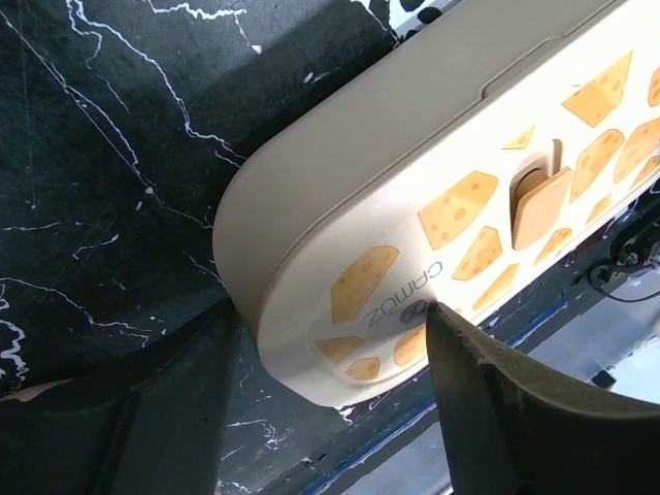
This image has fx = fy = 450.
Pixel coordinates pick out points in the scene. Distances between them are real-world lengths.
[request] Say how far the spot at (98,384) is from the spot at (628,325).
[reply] about 71.8 cm
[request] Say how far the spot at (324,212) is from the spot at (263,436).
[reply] about 19.2 cm
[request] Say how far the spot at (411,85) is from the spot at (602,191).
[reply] about 9.1 cm
